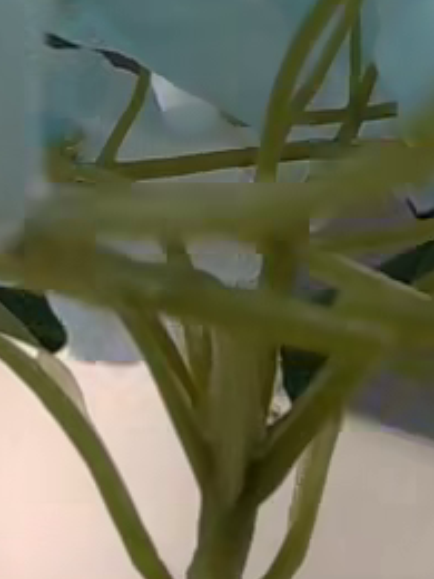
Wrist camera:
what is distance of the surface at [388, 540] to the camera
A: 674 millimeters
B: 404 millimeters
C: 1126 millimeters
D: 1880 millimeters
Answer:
B
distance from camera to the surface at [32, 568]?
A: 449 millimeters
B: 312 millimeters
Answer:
A
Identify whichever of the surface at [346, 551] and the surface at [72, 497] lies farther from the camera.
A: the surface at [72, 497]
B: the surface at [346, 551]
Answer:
A
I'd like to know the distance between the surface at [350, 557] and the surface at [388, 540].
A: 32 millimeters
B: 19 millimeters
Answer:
B
